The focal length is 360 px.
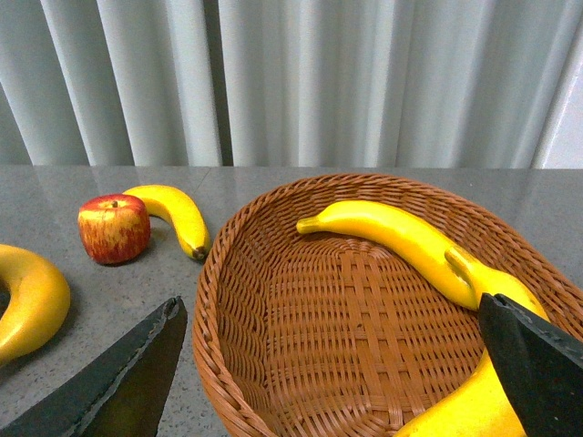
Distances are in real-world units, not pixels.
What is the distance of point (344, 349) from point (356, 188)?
7.54 inches

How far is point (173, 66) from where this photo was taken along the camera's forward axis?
57.8 cm

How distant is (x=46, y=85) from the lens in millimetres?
587

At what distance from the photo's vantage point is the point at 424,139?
0.627m

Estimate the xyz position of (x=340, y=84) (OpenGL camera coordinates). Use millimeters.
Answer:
(78, 225, -586)

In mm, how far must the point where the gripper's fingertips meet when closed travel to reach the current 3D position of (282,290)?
226

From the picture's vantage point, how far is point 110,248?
360 millimetres

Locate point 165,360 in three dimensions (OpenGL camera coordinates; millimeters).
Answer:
(-30, -33, -86)

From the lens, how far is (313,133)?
601mm

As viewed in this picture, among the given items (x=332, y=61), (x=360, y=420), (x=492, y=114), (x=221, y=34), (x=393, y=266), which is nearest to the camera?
(x=360, y=420)

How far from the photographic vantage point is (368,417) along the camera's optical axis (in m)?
0.223

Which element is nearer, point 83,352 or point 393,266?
point 83,352

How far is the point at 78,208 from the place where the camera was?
1.608 ft

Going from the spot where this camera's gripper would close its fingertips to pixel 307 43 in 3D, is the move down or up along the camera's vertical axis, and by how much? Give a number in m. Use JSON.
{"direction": "up", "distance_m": 0.284}

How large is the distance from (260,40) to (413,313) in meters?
0.458

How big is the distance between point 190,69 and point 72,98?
0.655 feet

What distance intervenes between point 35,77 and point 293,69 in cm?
41.4

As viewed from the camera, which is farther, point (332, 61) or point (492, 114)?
point (492, 114)

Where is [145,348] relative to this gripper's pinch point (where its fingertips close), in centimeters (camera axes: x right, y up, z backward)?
(-3.9, -0.4, 2.3)

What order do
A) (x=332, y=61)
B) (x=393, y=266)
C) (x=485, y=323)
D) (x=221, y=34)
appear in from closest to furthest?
(x=485, y=323)
(x=393, y=266)
(x=221, y=34)
(x=332, y=61)

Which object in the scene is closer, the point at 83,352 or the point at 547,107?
the point at 83,352

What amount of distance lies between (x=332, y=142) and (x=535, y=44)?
332 millimetres

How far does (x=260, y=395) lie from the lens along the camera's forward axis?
0.742ft

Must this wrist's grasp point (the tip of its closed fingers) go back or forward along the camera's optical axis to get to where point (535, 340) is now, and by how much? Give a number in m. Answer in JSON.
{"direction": "back", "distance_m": 0.022}

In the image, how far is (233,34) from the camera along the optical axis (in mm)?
520

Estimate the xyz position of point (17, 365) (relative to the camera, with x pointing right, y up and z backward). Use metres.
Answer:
(-0.205, -0.107, -0.269)

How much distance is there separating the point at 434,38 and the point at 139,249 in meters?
0.514
